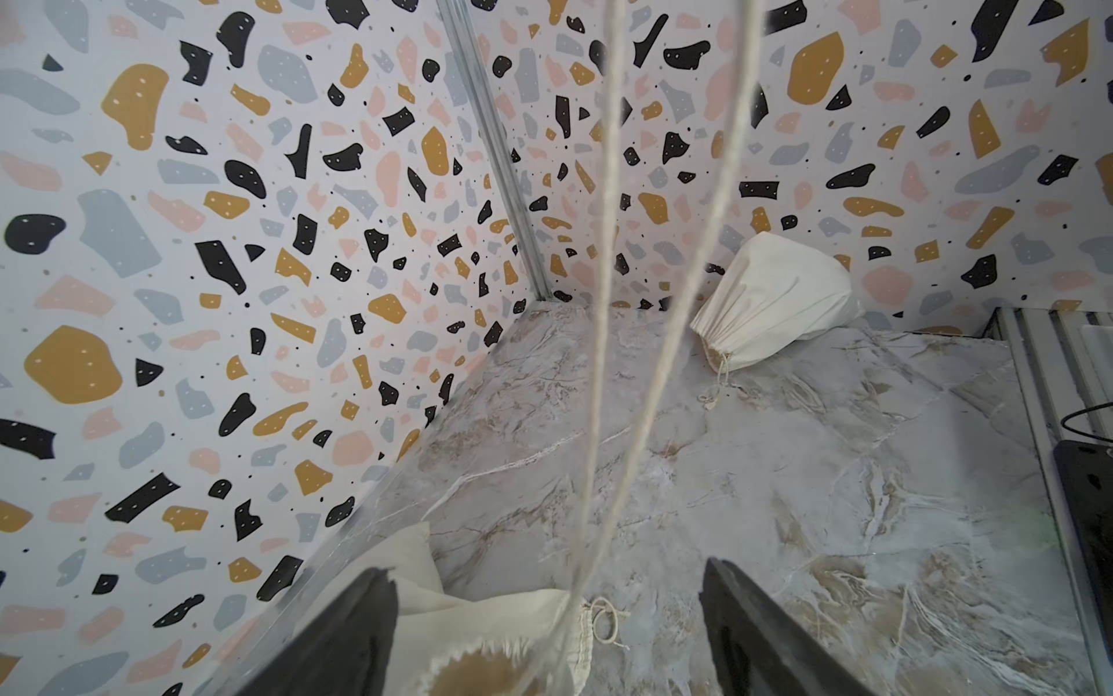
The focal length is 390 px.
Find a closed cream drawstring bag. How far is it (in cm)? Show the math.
Position in the image: (776, 301)
Opposite edges: (745, 244), (789, 344)
Size in pixels = sqrt((789 - 745)^2 + (344 - 244)^2) = 109 px
Actual size: about 14.4 cm
Distance = focal length * actual size / size in pixels = 390 * 14.4 / 109 = 51.5 cm
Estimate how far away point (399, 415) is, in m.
0.634
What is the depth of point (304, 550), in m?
0.533
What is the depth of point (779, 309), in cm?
50.2
